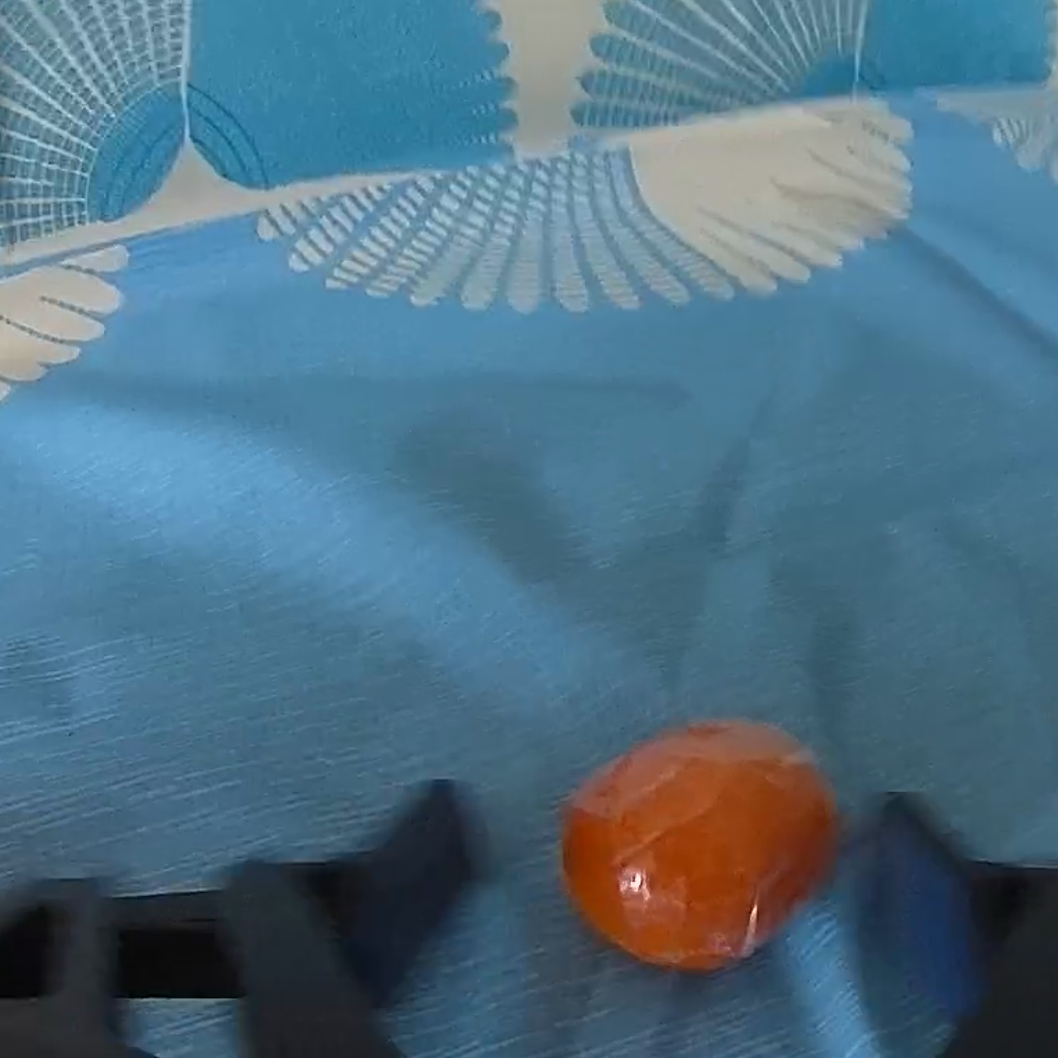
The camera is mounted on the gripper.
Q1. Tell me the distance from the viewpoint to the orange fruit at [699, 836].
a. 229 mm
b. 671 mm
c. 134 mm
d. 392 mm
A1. c

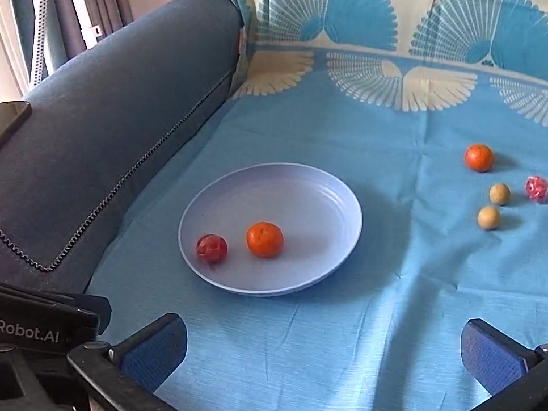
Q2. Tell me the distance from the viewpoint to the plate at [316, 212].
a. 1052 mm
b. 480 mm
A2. b

